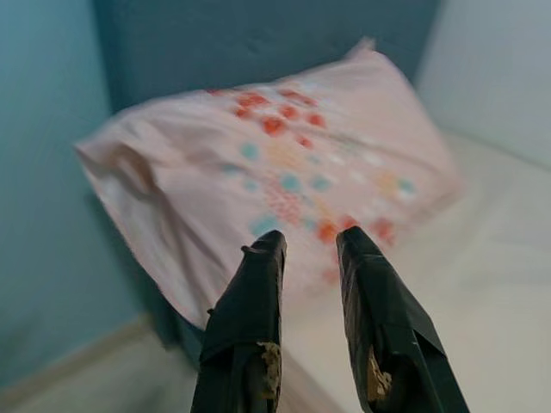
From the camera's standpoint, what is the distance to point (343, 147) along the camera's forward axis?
21.55 inches

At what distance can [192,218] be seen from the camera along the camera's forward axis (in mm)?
450

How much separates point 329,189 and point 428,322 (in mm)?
429

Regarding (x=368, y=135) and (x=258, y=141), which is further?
(x=368, y=135)

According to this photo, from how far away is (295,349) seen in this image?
0.44m

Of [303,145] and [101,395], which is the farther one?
[101,395]

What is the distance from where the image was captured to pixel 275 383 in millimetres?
67

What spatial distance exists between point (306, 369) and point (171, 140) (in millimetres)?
337

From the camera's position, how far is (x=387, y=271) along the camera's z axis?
78mm

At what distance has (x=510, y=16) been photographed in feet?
2.79

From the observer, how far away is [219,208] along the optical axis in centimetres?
44.1

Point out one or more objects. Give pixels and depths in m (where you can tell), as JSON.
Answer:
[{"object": "lighter blue wall", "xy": [43, 172]}, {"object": "pale pink pillow", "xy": [284, 190], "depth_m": 0.463}, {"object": "dark teal headboard", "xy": [259, 44], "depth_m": 0.595}, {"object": "cream bed", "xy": [491, 259]}]

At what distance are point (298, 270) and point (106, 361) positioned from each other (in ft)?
2.19

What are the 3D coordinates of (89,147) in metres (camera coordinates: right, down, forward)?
(-0.246, -0.072, 0.461)

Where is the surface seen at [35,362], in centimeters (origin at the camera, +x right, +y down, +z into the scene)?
(-52.2, 35.2, 76.0)

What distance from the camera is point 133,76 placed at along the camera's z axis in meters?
0.49

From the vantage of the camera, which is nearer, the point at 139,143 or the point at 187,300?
the point at 139,143

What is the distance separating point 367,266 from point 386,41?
2.914 ft
